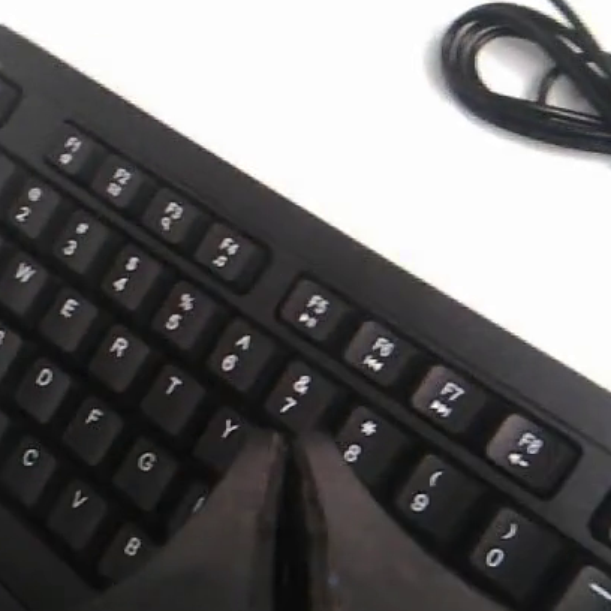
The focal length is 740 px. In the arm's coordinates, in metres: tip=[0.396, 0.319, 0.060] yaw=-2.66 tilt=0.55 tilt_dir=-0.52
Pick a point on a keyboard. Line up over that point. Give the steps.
Keyboard: pixel (75, 304)
Where the gripper would land: (354, 484)
Gap right in the image ~ -0.077 m
Gap up in the image ~ 0.044 m
Image right, in the arm's axes = (cos(yaw), sin(yaw)) = (cos(-2.66), sin(-2.66)) = (-0.886, -0.463)
Image up, in the arm's axes = (-sin(yaw), cos(yaw)) = (0.463, -0.886)
Move = gap right * image right + gap up * image up = -0.077 * (-0.886, -0.463) + 0.044 * (0.463, -0.886) = (0.089, -0.003) m
Target = tip + move = (0.396, 0.319) + (0.089, -0.003) = (0.485, 0.316) m
Length of the move = sqrt(0.089**2 + (-0.003)**2) = 0.089 m
Lined up to begin with (within 0.02 m)? 0.089 >= 0.02, so no
